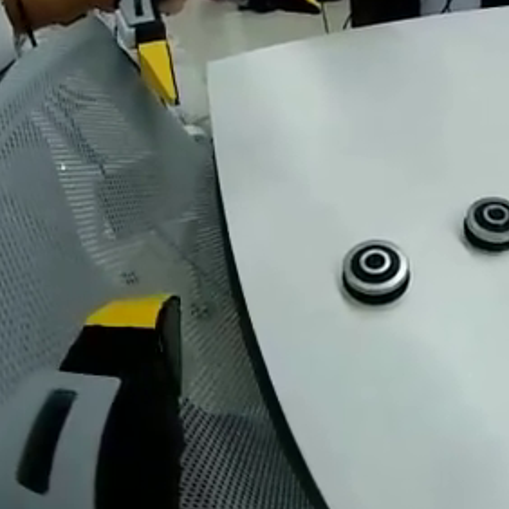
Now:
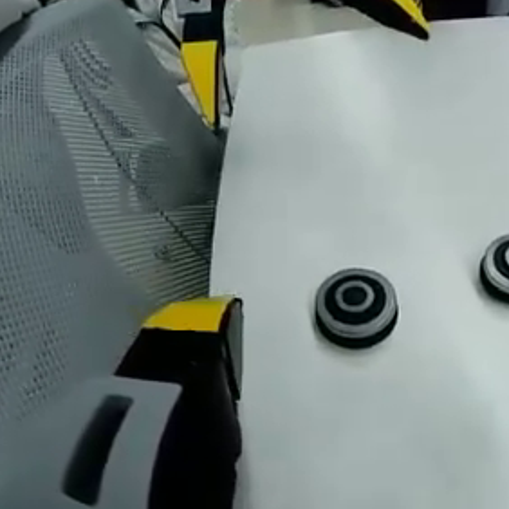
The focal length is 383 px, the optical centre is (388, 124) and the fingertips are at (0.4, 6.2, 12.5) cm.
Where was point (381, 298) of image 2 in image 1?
[396, 260]
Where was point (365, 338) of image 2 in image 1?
[387, 294]
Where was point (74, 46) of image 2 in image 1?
[69, 74]
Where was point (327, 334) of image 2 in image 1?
[355, 294]
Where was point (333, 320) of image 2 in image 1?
[359, 282]
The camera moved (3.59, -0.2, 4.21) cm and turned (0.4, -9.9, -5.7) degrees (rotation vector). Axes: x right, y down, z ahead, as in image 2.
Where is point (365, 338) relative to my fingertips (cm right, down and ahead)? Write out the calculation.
Match in image 1: (387, 294)
Lens distortion: significant, but it mostly cancels in the depth
Without the rotation = (387, 294) rotated by (-0.4, 9.9, 5.7) degrees = (436, 301)
Parallax in x = 436 - 365 = 71 px
Pixels from centre = 436 - 388 = 48 px
Depth = (focal length * move right - pixels from centre * move ahead) / parallax = (383 * 3.59 - 48 * 4.21) / 71 = (1374.97 - 202.08) / 71 = 1172.89 / 71 = 16.5 cm
Right of the camera: about -1.1 cm
Down from the camera: about 10.4 cm
From the fingertips = (right, down, depth) - fingertips = (-1.1, 10.4, 16.5) - (0.4, 6.2, 12.5) = (-1.5, 4.2, 4.0) cm
Would the fingertips close on that exact spot? no
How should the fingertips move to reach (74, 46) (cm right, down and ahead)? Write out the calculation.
Match in image 1: (69, 74)
Lens distortion: too large to triangulate
Depth by eye: about 19.7 cm
Right of the camera: about -22.0 cm
Down from the camera: about -5.5 cm
From the fingertips = (right, down, depth) - fingertips = (-22.0, -5.5, 19.7) - (0.4, 6.2, 12.5) = (-22.4, -11.7, 7.2) cm
Would the fingertips close on that exact spot? no
